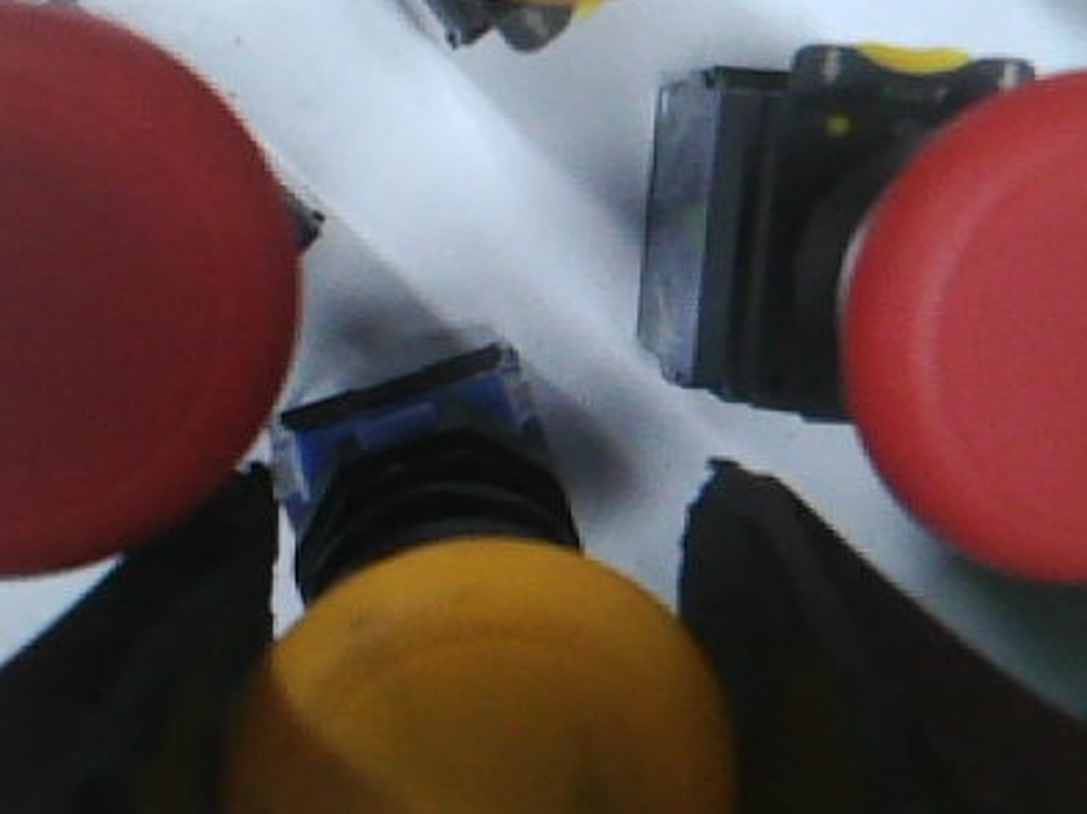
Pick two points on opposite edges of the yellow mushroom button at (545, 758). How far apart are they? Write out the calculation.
Actual size ≈ 3.7 cm
Endpoints: (227, 758), (732, 758)
Apparent size = 732 - 227 = 505 px
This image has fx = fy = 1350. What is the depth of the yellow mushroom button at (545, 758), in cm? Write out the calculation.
Depth = focal length * actual size / apparent size = 1350 * 3.7 / 505 = 9.9 cm
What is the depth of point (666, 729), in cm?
9.7
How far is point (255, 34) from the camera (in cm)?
16.0
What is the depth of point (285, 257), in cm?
9.1
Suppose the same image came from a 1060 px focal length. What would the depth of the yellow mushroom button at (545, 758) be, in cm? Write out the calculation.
Depth = focal length * actual size / apparent size = 1060 * 3.7 / 505 = 7.8 cm
